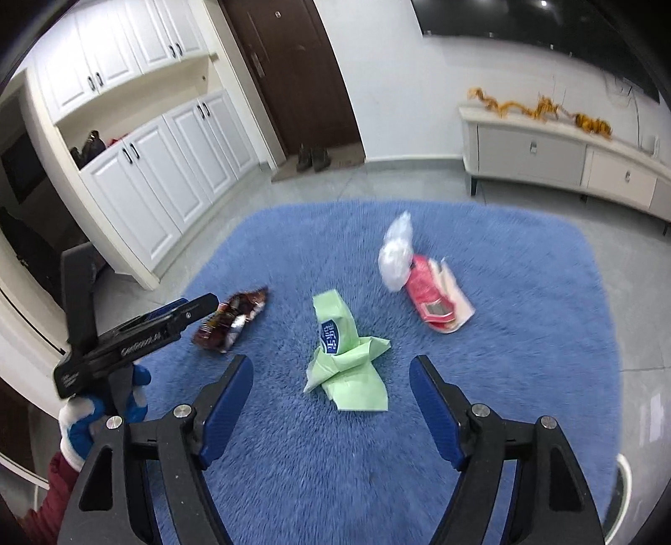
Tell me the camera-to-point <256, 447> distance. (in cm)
roughly 18.8 centimeters
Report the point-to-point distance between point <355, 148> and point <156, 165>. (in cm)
roughly 152.1 centimeters
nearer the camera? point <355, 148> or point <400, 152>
point <400, 152>
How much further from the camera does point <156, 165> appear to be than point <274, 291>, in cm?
roughly 93.6 centimeters
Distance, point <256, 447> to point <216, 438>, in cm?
roughly 15.0 centimeters
